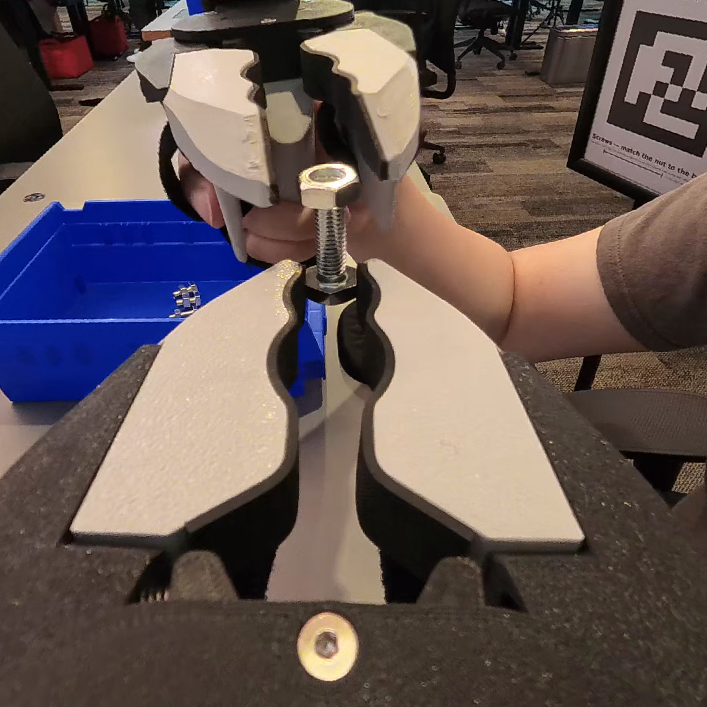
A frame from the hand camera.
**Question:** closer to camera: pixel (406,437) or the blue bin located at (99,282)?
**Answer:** Pixel (406,437)

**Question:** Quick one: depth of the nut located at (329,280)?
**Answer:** 12.6 centimeters

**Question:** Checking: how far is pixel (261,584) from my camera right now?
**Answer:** 33.7 centimeters

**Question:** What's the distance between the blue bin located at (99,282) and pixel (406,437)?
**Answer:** 59.2 centimeters

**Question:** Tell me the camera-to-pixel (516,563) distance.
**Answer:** 6.6 centimeters

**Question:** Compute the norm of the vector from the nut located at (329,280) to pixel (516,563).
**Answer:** 8.0 centimeters

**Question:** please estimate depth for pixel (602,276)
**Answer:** 35.4 centimeters

